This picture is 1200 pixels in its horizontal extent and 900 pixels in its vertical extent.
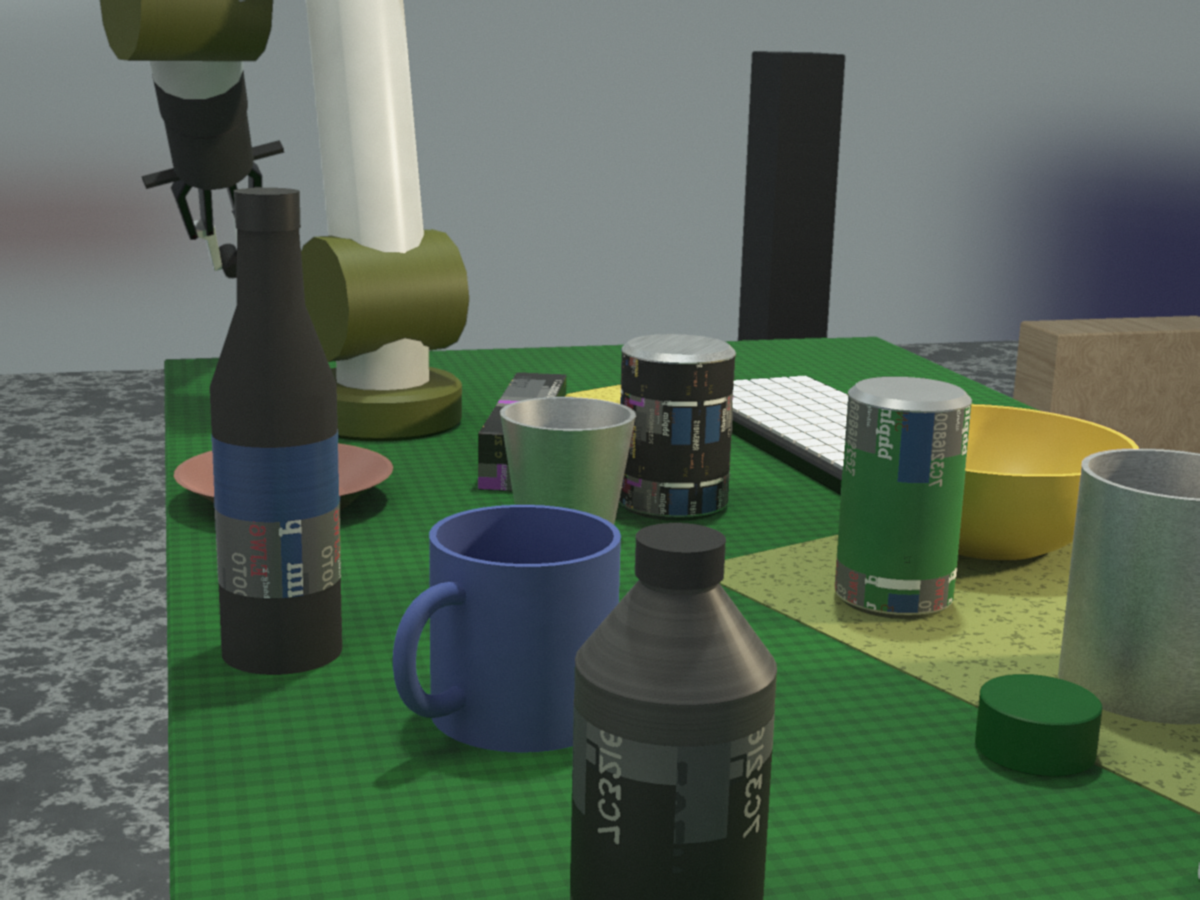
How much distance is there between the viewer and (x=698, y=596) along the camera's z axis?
0.50 m

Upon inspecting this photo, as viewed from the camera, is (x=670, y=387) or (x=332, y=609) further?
(x=670, y=387)

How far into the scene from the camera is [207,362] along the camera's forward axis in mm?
1414

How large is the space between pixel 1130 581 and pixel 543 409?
15.74 inches

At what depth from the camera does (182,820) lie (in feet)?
2.01

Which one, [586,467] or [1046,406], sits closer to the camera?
[586,467]

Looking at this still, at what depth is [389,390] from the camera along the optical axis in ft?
3.86

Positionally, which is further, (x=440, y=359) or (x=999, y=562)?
(x=440, y=359)

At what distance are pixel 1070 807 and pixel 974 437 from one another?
0.42m

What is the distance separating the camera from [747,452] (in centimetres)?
116.1

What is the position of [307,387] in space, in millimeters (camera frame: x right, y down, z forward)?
(-137, -29, 721)

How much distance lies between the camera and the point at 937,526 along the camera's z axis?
2.697 feet

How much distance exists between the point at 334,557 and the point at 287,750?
11.5 cm

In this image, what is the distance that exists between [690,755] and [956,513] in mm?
379

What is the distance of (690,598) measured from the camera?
1.646ft

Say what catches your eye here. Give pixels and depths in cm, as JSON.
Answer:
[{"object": "cup", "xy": [568, 454], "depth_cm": 91.2}, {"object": "cap", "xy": [228, 260], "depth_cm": 142.2}]

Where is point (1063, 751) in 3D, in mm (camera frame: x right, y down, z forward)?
(199, 130, 660)

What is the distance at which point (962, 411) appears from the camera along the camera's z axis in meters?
0.81
